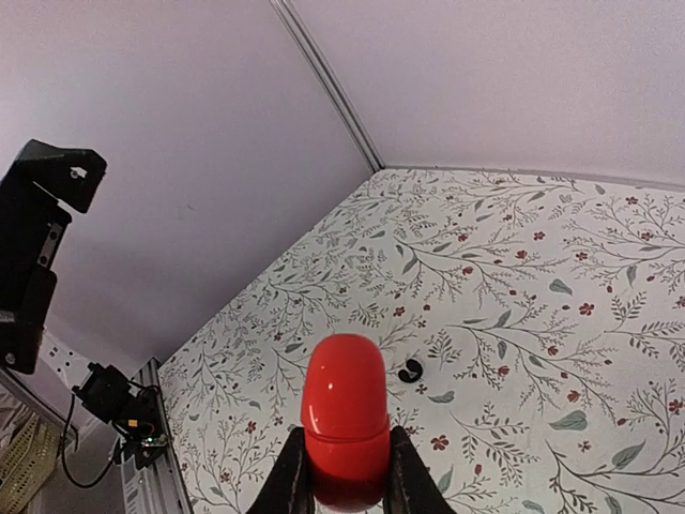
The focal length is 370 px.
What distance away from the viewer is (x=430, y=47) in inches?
21.55

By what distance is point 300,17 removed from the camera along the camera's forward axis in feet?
2.366

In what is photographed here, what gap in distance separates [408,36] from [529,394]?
1.919 feet

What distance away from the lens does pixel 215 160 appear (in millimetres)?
736

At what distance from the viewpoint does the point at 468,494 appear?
0.810 feet

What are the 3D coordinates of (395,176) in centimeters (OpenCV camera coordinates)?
(11.8, -17.8, 80.8)

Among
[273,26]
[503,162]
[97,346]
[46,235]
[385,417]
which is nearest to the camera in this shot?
[385,417]

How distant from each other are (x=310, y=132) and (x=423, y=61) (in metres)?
0.344

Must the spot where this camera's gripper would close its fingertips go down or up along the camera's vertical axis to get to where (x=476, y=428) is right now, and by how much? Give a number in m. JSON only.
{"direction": "down", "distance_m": 0.106}

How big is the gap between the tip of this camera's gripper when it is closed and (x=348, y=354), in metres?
0.030

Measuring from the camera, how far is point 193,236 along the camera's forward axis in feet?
2.436

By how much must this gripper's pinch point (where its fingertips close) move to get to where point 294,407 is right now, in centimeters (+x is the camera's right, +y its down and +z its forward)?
(-6.2, 13.8, 33.4)

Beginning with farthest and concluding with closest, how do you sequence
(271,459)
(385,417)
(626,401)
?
1. (271,459)
2. (626,401)
3. (385,417)

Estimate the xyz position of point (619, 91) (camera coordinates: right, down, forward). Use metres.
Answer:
(0.361, -0.213, 0.349)

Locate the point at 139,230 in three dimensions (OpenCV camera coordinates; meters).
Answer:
(-0.423, -0.050, 0.677)

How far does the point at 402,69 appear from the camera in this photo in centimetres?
63.2

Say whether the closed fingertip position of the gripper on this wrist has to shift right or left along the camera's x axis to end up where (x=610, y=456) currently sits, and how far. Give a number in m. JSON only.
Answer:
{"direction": "right", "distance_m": 0.208}

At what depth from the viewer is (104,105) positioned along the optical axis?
0.583m

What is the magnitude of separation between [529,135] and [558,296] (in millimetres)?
305

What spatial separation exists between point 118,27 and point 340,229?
0.651m

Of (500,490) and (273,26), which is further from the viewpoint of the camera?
(273,26)

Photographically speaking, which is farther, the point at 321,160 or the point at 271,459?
the point at 321,160

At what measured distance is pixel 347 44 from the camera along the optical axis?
2.263ft

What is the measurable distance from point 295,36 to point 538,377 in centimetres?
83.6

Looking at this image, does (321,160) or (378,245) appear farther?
(321,160)

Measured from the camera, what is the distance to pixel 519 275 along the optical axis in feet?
1.322

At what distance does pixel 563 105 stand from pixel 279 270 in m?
0.598
